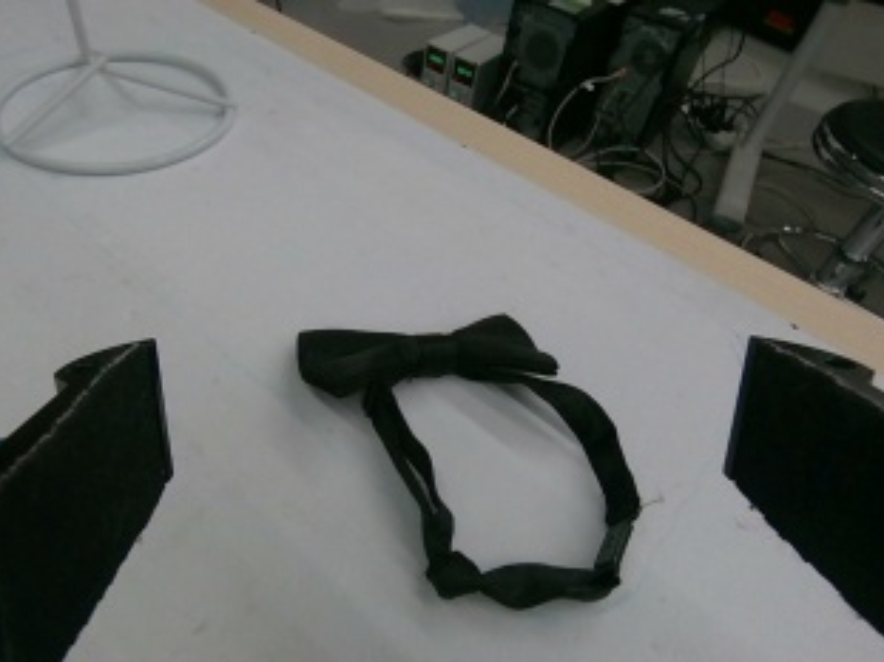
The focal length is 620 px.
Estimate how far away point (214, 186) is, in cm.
32.5
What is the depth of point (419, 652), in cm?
18.2
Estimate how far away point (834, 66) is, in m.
1.428
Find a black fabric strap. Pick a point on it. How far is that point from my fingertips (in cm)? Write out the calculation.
Where the fingertips would meet: pixel (429, 376), depth ≈ 11.2 cm
Black fabric strap: pixel (348, 362), depth ≈ 22.7 cm
Ahead = object depth - fingertip depth = 22.7 - 11.2 = 11.5 cm
Right of the fingertips ≈ -2.1 cm
Down from the fingertips ≈ 0.2 cm
Distance = sqrt(ahead^2 + right^2 + down^2) = sqrt(11.5^2 + (-2.1)^2 + 0.2^2) = 11.7 cm
